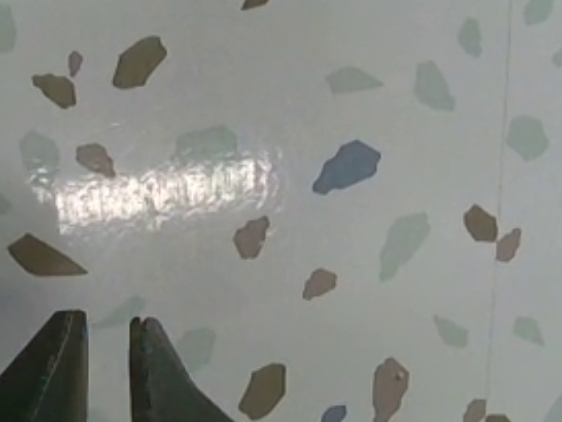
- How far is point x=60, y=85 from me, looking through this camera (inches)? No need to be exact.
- 6 inches
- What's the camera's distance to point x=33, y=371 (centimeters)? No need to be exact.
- 11 centimeters
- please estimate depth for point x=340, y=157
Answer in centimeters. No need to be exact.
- 20 centimeters
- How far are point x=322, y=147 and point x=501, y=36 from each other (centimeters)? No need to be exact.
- 6 centimeters
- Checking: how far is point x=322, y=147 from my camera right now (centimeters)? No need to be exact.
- 20 centimeters
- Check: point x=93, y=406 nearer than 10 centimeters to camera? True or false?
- false
